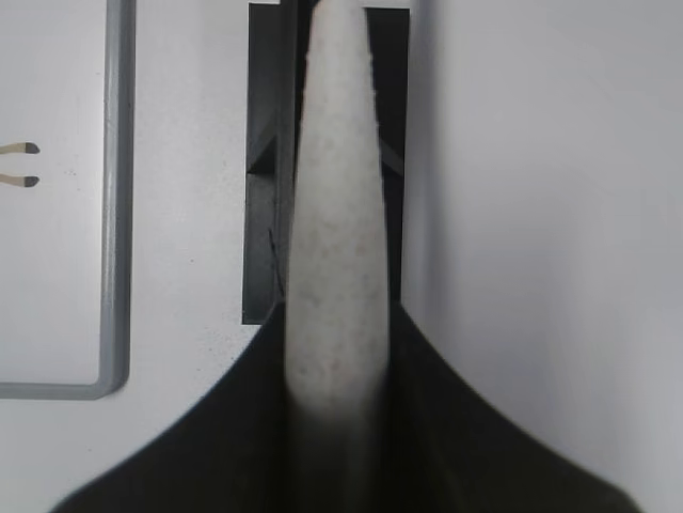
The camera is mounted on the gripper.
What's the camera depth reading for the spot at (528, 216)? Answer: Approximately 258 mm
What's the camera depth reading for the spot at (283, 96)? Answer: Approximately 138 mm
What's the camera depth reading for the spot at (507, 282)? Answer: Approximately 259 mm
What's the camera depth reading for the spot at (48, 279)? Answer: Approximately 253 mm
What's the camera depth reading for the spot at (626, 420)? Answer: Approximately 263 mm
